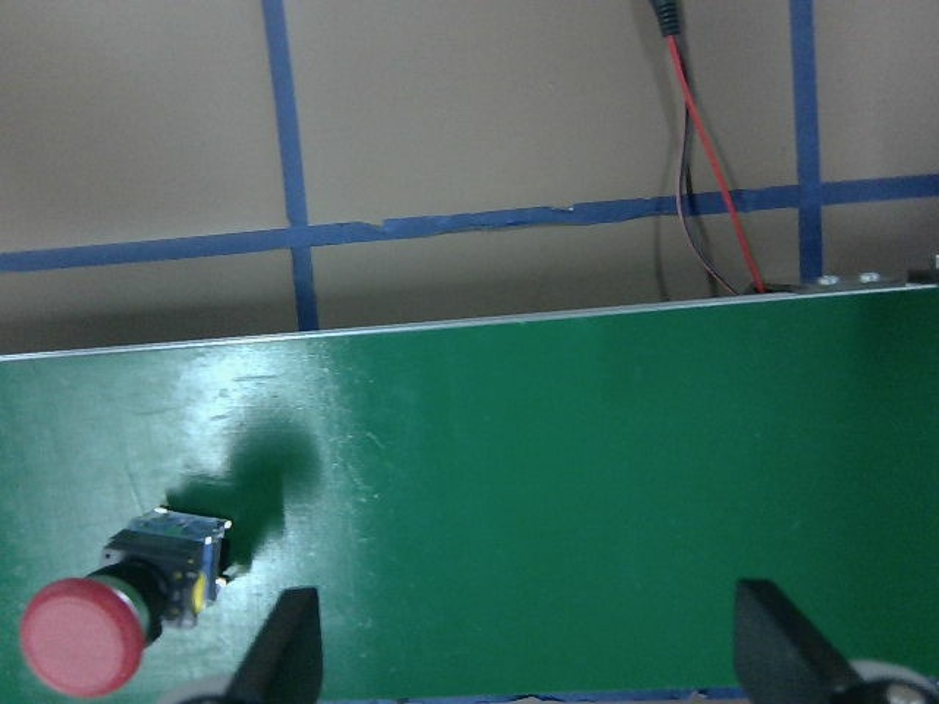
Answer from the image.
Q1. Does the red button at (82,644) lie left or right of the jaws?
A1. left

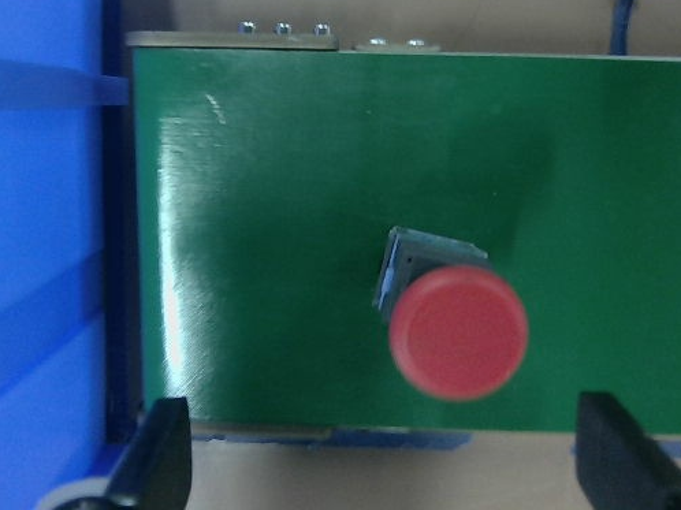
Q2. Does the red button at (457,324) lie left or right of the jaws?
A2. right

